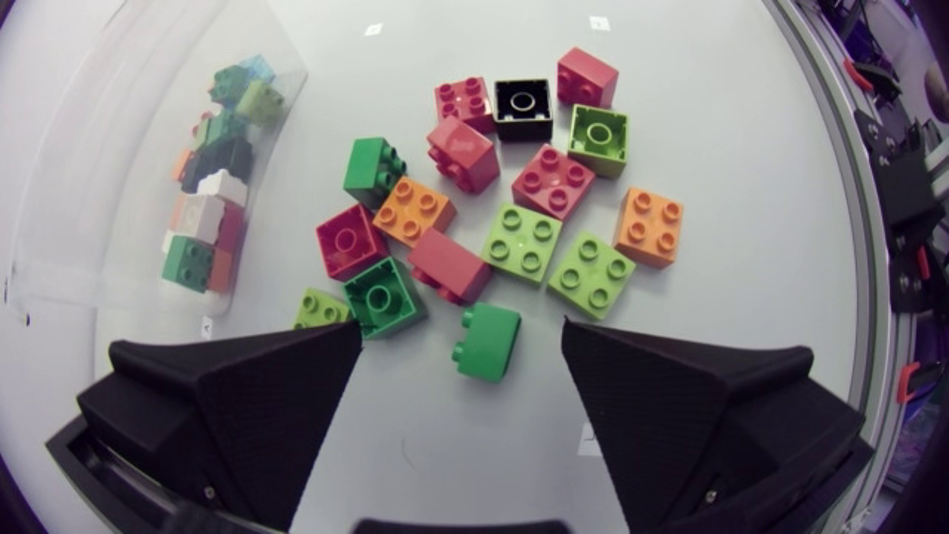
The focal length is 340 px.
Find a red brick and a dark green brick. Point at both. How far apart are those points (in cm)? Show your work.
Red brick: at (450, 267), depth ~ 14.8 cm
Dark green brick: at (490, 341), depth ~ 13.5 cm
Difference across the image ~ 3.5 cm
Depth difference = 14.8 - 13.5 = 1.3 cm
Distance = sqrt(difference across the image**2 + depth difference**2) = sqrt(3.5**2 + 1.3**2) = 3.7 cm
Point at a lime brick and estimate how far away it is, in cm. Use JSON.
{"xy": [321, 309], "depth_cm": 16.9}
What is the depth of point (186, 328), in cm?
21.5
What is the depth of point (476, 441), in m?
0.15
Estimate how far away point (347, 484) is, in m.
0.16
